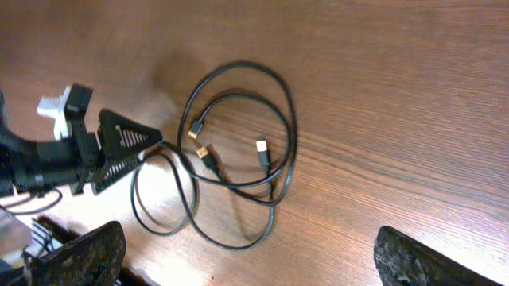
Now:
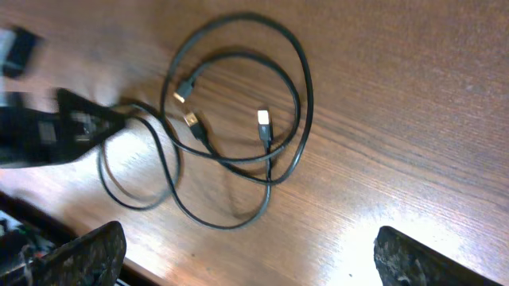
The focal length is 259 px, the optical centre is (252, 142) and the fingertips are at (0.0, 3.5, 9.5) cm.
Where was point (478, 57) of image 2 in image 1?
[438, 77]
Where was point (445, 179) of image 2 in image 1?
[431, 191]
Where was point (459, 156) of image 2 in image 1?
[439, 167]
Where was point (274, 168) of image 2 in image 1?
[274, 190]
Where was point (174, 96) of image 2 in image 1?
[188, 133]
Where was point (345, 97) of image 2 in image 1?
[328, 122]
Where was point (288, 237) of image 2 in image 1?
[294, 256]
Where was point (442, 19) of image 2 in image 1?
[401, 49]
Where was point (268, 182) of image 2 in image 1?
[270, 203]
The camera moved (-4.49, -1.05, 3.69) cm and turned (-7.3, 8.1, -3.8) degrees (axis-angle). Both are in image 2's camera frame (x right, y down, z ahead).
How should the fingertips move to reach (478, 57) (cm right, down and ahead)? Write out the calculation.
In image 1: (438, 77)
Lens distortion: small
With the camera's turn undone = (438, 77) rotated by (7.3, -8.1, 3.8) degrees = (397, 59)
Disparity in x = 397 - 478 = -81 px
Pixels from centre = 397 - 252 = 145 px
Depth = (focal length · move right - pixels from centre · move ahead) / disparity = (259 · (-4.49) - 145 · 3.69) / (-81) = (-1162.91 - 535.05) / (-81) = -1697.96 / (-81) = 21.0 cm
Right of the camera ≈ 18.5 cm
Down from the camera ≈ -7.0 cm
Offset = (right, down, depth) - fingertips = (18.5, -7.0, 21.0) - (0.0, 3.5, 9.5) = (18.5, -10.5, 11.5) cm
Would the fingertips close on that exact spot? no
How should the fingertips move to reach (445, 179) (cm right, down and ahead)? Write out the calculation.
In image 1: (431, 191)
Lens distortion: small
With the camera's turn undone = (431, 191) rotated by (7.3, -8.1, 3.8) degrees = (377, 164)
Disparity in x = 377 - 445 = -68 px
Pixels from centre = 377 - 252 = 125 px
Depth = (focal length · move right - pixels from centre · move ahead) / disparity = (259 · (-4.49) - 125 · 3.69) / (-68) = (-1162.91 - 461.25) / (-68) = -1624.16 / (-68) = 23.9 cm
Right of the camera ≈ 18.1 cm
Down from the camera ≈ 3.5 cm
Offset = (right, down, depth) - fingertips = (18.1, 3.5, 23.9) - (0.0, 3.5, 9.5) = (18.1, 0.0, 14.4) cm
Would the fingertips close on that exact spot? no
